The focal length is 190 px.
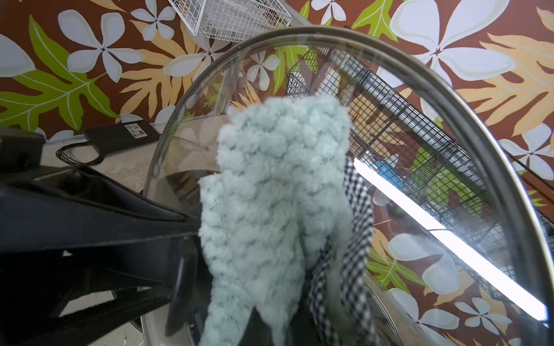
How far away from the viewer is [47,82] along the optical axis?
0.388 meters

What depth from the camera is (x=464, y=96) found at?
38.9cm

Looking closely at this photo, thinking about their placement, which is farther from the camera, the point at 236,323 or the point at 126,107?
the point at 126,107

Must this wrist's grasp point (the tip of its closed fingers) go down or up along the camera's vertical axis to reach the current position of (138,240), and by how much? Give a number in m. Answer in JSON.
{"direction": "up", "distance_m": 0.021}

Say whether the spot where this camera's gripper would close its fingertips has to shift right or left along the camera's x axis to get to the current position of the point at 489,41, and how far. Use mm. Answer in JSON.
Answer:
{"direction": "right", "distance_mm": 383}

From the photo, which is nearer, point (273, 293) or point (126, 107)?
point (273, 293)

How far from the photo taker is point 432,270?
1.760ft

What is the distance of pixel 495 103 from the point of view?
14.48 inches

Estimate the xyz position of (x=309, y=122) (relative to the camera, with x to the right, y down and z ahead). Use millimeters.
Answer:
(12, -16, 67)

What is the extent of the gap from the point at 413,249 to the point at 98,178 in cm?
68.6

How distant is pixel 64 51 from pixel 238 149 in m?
0.545

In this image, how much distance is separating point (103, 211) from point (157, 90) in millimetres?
611

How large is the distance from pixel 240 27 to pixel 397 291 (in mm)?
819

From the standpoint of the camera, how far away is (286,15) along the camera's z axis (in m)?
0.495

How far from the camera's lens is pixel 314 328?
62 millimetres

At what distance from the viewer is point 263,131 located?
0.063 metres

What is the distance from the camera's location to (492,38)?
34.5cm

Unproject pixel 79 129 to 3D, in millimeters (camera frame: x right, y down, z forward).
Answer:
(-496, -102, 490)

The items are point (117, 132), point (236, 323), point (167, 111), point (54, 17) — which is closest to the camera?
point (236, 323)

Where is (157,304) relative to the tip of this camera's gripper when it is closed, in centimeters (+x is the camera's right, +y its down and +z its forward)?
(-6.4, 1.6, 0.9)

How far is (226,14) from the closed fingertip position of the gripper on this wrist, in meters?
0.443

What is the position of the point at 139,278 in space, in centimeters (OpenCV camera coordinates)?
(-8.0, 5.8, 11.4)

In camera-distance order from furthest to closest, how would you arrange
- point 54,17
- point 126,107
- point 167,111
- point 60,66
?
point 167,111 → point 126,107 → point 60,66 → point 54,17

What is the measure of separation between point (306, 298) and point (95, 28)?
57.2 centimetres

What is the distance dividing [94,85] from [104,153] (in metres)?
0.149

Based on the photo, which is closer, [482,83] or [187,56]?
[482,83]

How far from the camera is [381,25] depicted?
431 mm
